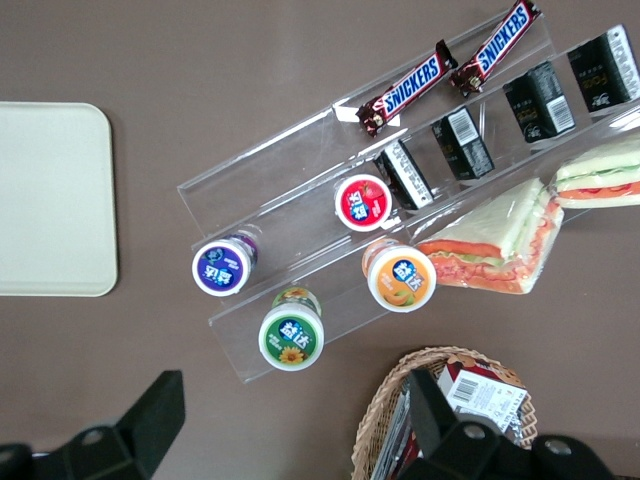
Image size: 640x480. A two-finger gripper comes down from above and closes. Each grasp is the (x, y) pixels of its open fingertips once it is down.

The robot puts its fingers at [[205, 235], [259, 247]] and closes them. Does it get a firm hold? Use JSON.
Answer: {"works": true}

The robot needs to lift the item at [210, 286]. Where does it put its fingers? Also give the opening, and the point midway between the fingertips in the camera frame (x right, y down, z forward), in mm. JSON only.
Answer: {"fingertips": [[220, 225], [230, 300]], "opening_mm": 80, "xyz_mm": [-104, 24, 406]}

